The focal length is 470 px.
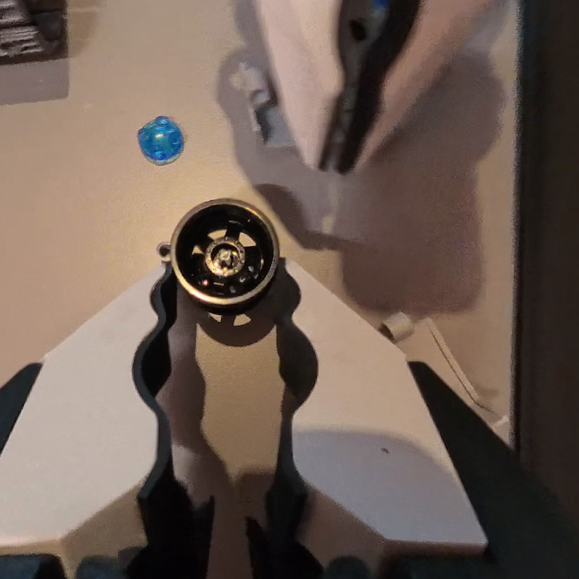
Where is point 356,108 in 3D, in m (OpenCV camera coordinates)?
(0.014, -0.042, 0.118)

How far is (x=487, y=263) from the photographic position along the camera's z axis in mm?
174

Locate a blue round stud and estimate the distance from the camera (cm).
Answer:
(160,139), 16.5 cm

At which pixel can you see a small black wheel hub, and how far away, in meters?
(224, 258), 0.135 meters

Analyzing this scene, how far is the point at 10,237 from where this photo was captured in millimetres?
159

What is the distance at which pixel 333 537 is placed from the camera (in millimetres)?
67

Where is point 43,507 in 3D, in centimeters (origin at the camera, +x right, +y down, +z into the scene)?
(-3.5, 3.1, 6.1)

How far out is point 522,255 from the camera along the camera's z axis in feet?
0.562

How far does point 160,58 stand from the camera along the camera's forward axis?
0.176 m

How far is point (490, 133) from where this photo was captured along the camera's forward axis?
18.3 centimetres

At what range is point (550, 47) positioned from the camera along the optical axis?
176 millimetres

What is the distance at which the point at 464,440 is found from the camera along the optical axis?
0.262 ft
